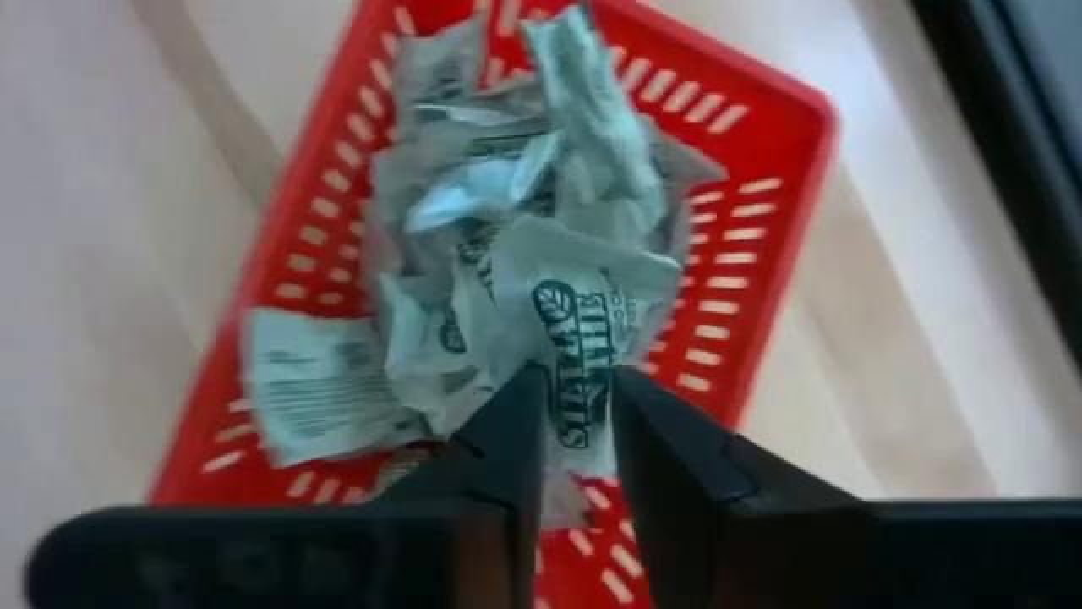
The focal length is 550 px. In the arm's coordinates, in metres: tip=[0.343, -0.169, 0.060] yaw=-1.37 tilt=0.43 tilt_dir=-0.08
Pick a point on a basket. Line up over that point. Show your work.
Basket: pixel (737, 110)
Spot straight below the gripper: (584, 392)
Error right in the picture ≈ 0.044 m
Error up in the picture ≈ 0.070 m
Picture right, in the arm's axes = (cos(yaw), sin(yaw)) = (cos(-1.37), sin(-1.37)) = (0.199, -0.980)
Picture up, in the arm's axes = (-sin(yaw), cos(yaw)) = (0.980, 0.199)
Move = error right × picture right + error up × picture up = 0.044 × (0.199, -0.980) + 0.070 × (0.980, 0.199) = (0.077, -0.029) m
Target = tip + move = (0.343, -0.169) + (0.077, -0.029) = (0.420, -0.198) m
Distance to move = √(0.077² + (-0.029)²) = 0.082 m
Already lined up (within 0.02 m)? 0.082 ≥ 0.02, so no
